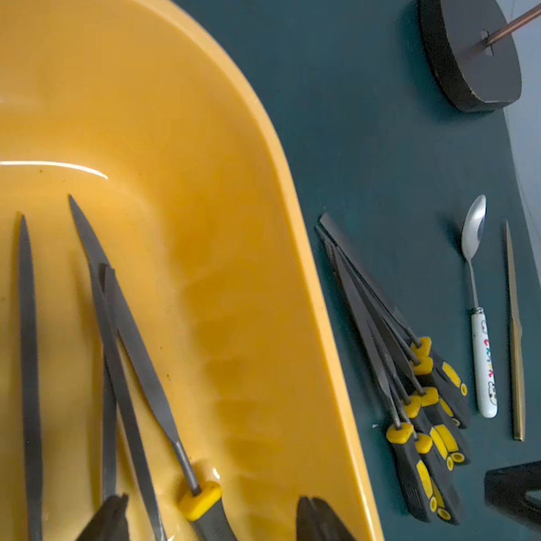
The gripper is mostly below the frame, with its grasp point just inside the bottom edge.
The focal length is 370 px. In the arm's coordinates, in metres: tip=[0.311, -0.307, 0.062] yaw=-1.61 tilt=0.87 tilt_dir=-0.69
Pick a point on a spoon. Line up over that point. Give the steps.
Spoon: at (474, 229)
Where the gripper would land: (145, 482)
Error right in the picture ≈ 0.299 m
Error up in the picture ≈ 0.157 m
Picture right, in the arm's axes = (cos(yaw), sin(yaw)) = (cos(-1.61), sin(-1.61)) = (-0.039, -0.999)
Picture up, in the arm's axes = (-sin(yaw), cos(yaw)) = (0.999, -0.039)
Move = error right × picture right + error up × picture up = 0.299 × (-0.039, -0.999) + 0.157 × (0.999, -0.039) = (0.145, -0.305) m
New position = tip + move = (0.311, -0.307) + (0.145, -0.305) = (0.456, -0.612) m
Length of the move = √(0.145² + (-0.305)²) = 0.338 m
Lined up before the move (within 0.02 m)? 0.338 ≥ 0.02, so no
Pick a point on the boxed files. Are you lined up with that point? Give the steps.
Boxed files: at (147, 386)
Where the gripper would land: (145, 482)
Error right in the picture ≈ 0.001 m
Error up in the picture ≈ 0.032 m
Picture right, in the arm's axes = (cos(yaw), sin(yaw)) = (cos(-1.61), sin(-1.61)) = (-0.039, -0.999)
Picture up, in the arm's axes = (-sin(yaw), cos(yaw)) = (0.999, -0.039)
Move = error right × picture right + error up × picture up = 0.001 × (-0.039, -0.999) + 0.032 × (0.999, -0.039) = (0.032, -0.002) m
New position = tip + move = (0.311, -0.307) + (0.032, -0.002) = (0.343, -0.309) m
Length of the move = √(0.032² + (-0.002)²) = 0.032 m
Lined up (within 0.02 m)? 0.032 ≥ 0.02, so no
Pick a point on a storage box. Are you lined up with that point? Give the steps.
Storage box: at (294, 234)
Where the gripper would land: (145, 482)
Error right in the picture ≈ 0.014 m
Error up in the picture ≈ 0.072 m
Picture right, in the arm's axes = (cos(yaw), sin(yaw)) = (cos(-1.61), sin(-1.61)) = (-0.039, -0.999)
Picture up, in the arm's axes = (-sin(yaw), cos(yaw)) = (0.999, -0.039)
Move = error right × picture right + error up × picture up = 0.014 × (-0.039, -0.999) + 0.072 × (0.999, -0.039) = (0.071, -0.017) m
New position = tip + move = (0.311, -0.307) + (0.071, -0.017) = (0.382, -0.324) m
Length of the move = √(0.071² + (-0.017)²) = 0.073 m
Lined up (within 0.02 m)? 0.073 ≥ 0.02, so no
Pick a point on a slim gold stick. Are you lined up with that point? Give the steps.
Slim gold stick: at (514, 346)
Where the gripper would land: (145, 482)
Error right in the picture ≈ 0.389 m
Error up in the picture ≈ 0.065 m
Picture right, in the arm's axes = (cos(yaw), sin(yaw)) = (cos(-1.61), sin(-1.61)) = (-0.039, -0.999)
Picture up, in the arm's axes = (-sin(yaw), cos(yaw)) = (0.999, -0.039)
Move = error right × picture right + error up × picture up = 0.389 × (-0.039, -0.999) + 0.065 × (0.999, -0.039) = (0.050, -0.391) m
New position = tip + move = (0.311, -0.307) + (0.050, -0.391) = (0.361, -0.698) m
Length of the move = √(0.050² + (-0.391)²) = 0.394 m
Lined up (within 0.02 m)? 0.394 ≥ 0.02, so no
